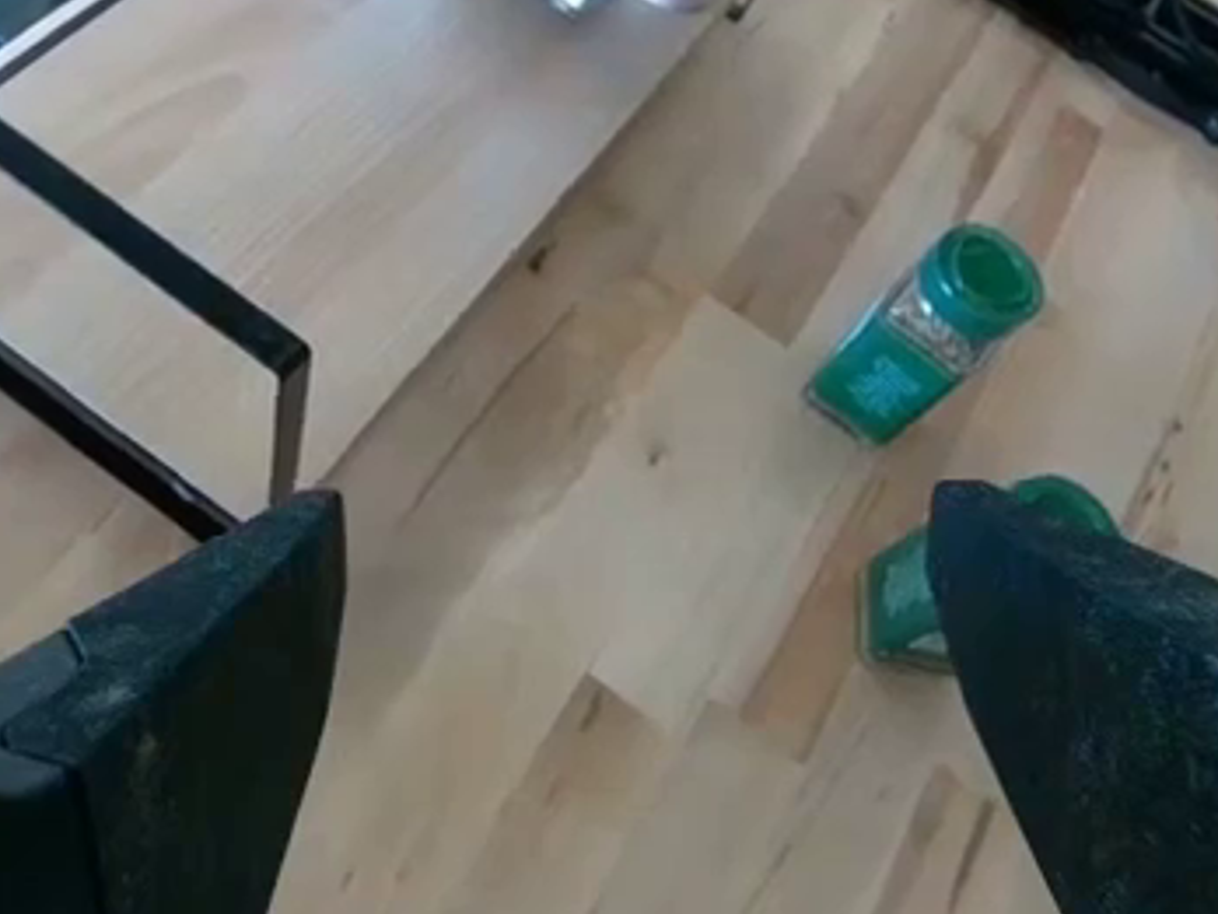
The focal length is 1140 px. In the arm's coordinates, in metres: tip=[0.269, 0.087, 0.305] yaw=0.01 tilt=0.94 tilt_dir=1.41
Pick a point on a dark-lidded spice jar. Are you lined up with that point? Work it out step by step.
Dark-lidded spice jar: pixel (960, 302)
Spot straight below the gripper: (340, 902)
Gap right in the picture ≈ 0.201 m
Gap up in the picture ≈ 0.192 m
Picture right, in the arm's axes = (cos(yaw), sin(yaw)) = (cos(0.01), sin(0.01)) = (1.000, 0.010)
Picture up, in the arm's axes = (-sin(yaw), cos(yaw)) = (-0.010, 1.000)
Move = gap right * picture right + gap up * picture up = 0.201 * (1.000, 0.010) + 0.192 * (-0.010, 1.000) = (0.199, 0.194) m
New position = tip + move = (0.269, 0.087) + (0.199, 0.194) = (0.468, 0.281) m
Length of the move = sqrt(0.199^2 + 0.194^2) = 0.278 m
Lined up (within 0.02 m)? 0.278 >= 0.02, so no
